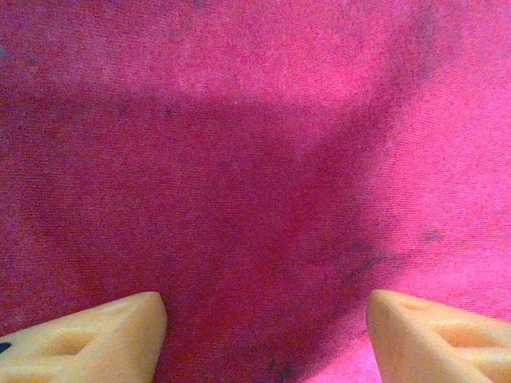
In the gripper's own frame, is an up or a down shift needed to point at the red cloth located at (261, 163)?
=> Up.
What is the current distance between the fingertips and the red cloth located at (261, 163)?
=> Around 43 mm.
